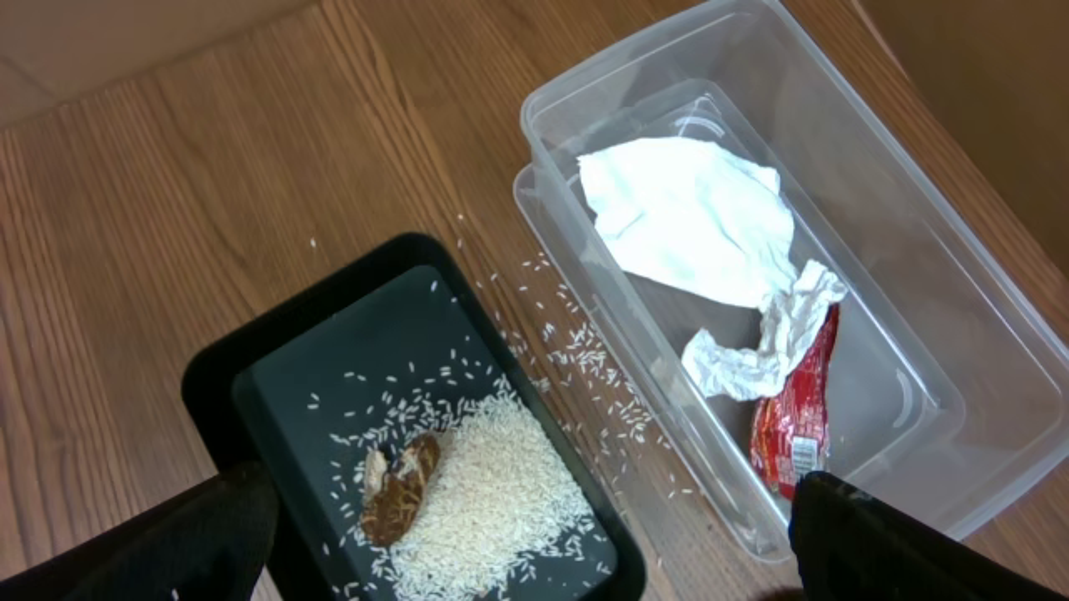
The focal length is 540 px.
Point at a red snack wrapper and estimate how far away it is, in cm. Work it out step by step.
Pixel: (789, 441)
Endpoints: (762, 399), (824, 403)
Span in the image = √((824 − 762)² + (403 − 399)²) = 62 px
Actual span ≈ 4.1 cm
Depth = focal length × actual span ÷ span in the image = 540 × 4.1 ÷ 62 = 35.7 cm
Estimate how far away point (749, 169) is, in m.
0.405
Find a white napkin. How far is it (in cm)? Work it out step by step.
Pixel: (695, 219)
Endpoints: (647, 139), (792, 370)
Span in the image = √((792 − 647)² + (370 − 139)²) = 273 px
Actual span ≈ 19.4 cm
Depth = focal length × actual span ÷ span in the image = 540 × 19.4 ÷ 273 = 38.4 cm
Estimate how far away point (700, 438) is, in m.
0.354
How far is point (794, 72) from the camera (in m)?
0.352
